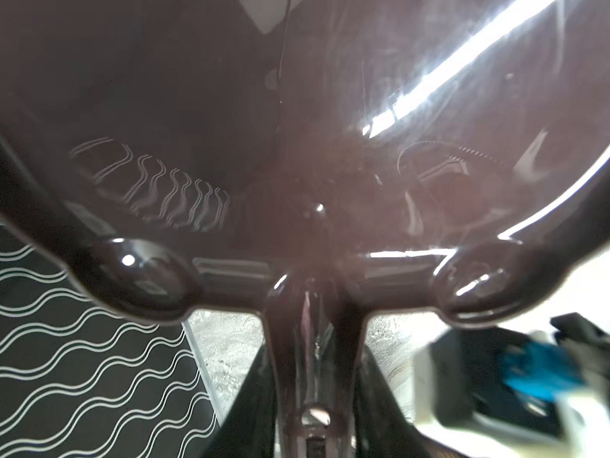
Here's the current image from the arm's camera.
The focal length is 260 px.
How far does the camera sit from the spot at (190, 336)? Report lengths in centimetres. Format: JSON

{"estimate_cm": 52.8}

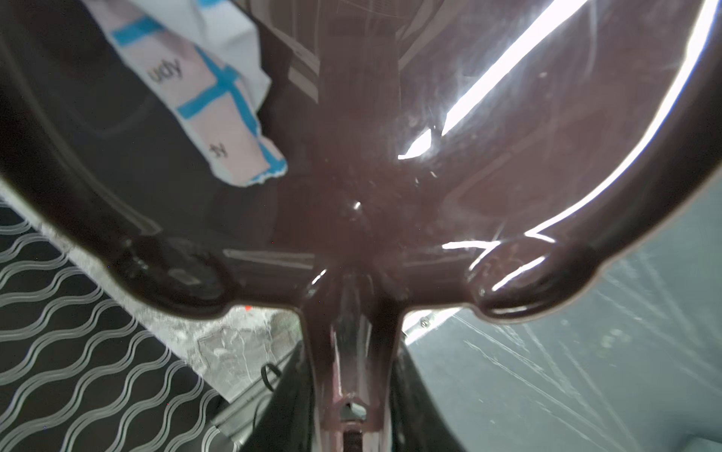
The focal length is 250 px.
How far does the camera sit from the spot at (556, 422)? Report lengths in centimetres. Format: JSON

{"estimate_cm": 32.7}

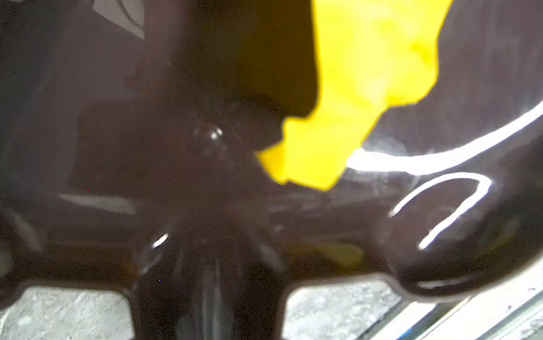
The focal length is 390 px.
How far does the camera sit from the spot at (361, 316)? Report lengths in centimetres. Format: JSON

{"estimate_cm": 17.4}

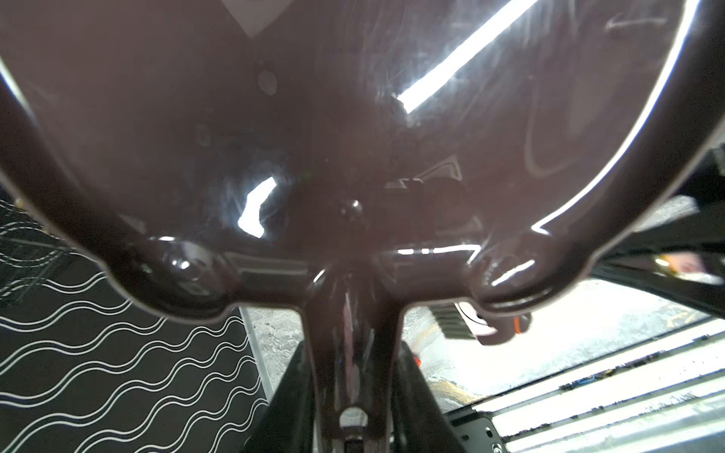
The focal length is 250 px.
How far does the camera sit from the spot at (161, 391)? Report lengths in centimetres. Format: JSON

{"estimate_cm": 39.1}

